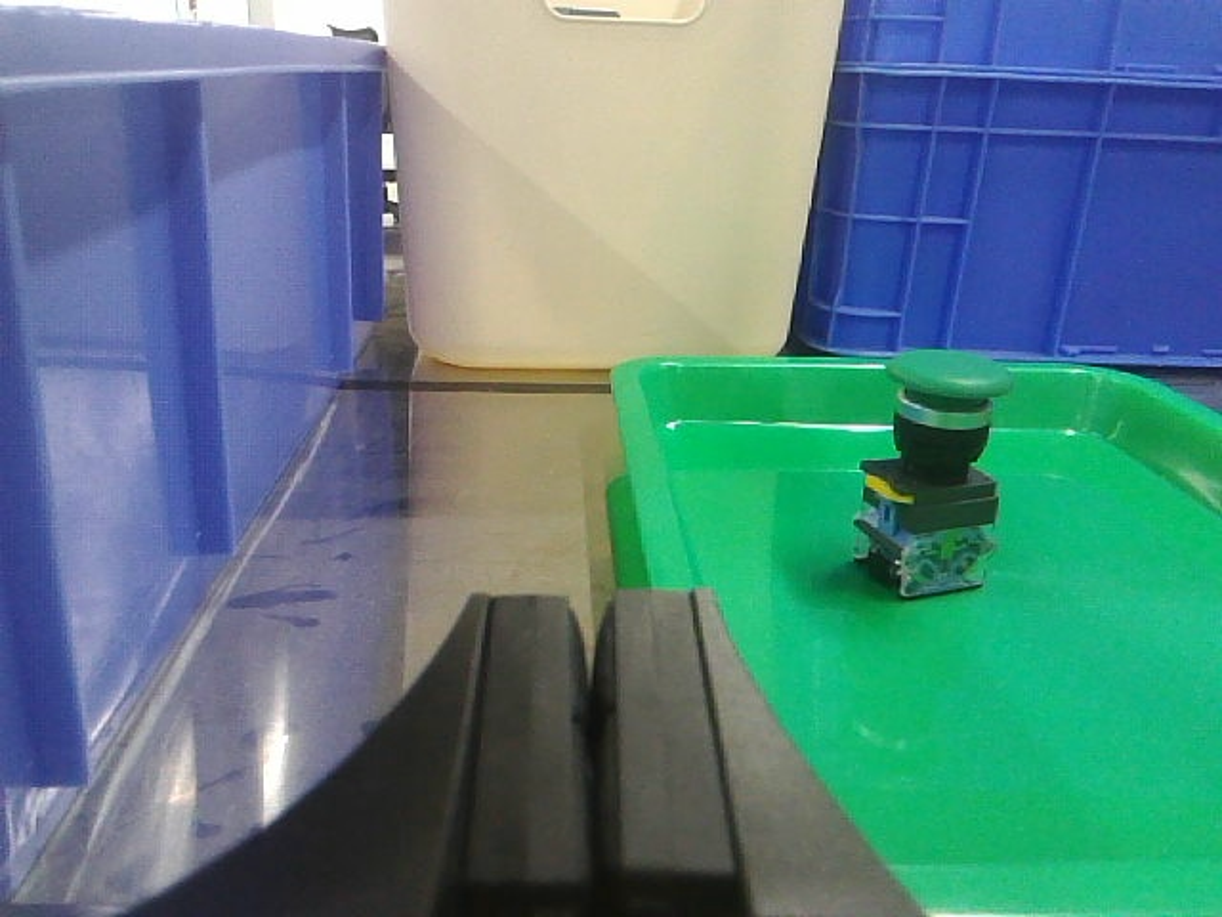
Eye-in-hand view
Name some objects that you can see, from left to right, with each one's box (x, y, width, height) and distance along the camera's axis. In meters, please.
1. blue plastic bin: [0, 8, 384, 886], 0.258 m
2. beige plastic bin: [386, 0, 456, 367], 0.488 m
3. green plastic tray: [611, 359, 611, 558], 0.252 m
4. blue plastic crate: [794, 67, 428, 300], 0.533 m

